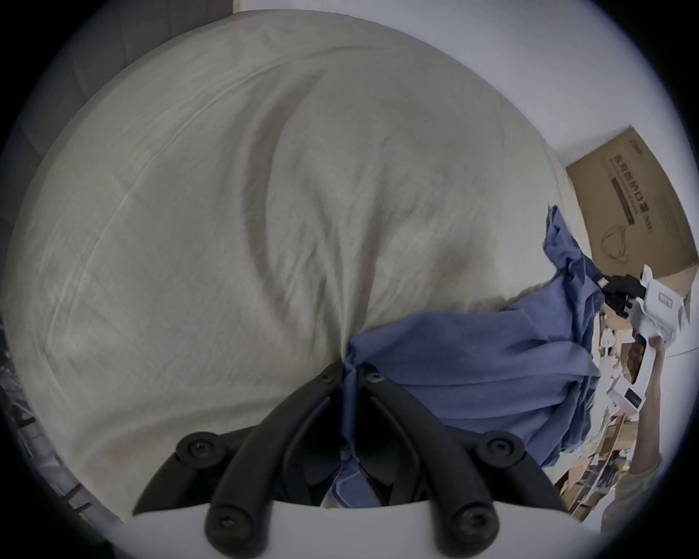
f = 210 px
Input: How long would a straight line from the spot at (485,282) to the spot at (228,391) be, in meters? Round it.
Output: It comes to 0.18 meters.
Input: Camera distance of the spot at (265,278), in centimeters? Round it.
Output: 9 centimeters, roughly.
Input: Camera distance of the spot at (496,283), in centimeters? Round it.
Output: The camera is 14 centimeters from the spot at (496,283).
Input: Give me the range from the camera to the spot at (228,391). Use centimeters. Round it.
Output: Around 8 centimeters.
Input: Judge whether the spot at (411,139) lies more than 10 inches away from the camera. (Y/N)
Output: N
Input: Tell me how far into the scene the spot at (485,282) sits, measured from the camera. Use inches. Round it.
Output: It's 5 inches away.
